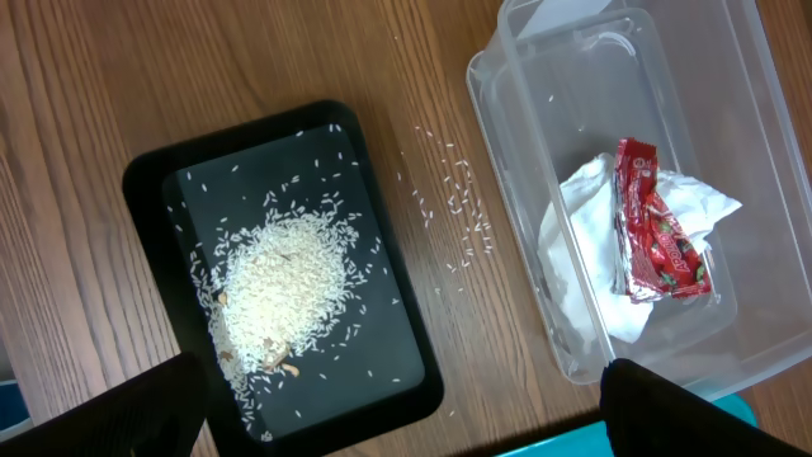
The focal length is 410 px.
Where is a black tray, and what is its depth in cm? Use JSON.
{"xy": [353, 405], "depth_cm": 36.9}
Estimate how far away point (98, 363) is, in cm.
34.7
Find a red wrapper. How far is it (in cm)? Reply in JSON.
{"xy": [661, 268], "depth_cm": 33.2}
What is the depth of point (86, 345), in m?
0.345
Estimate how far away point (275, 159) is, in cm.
35.5
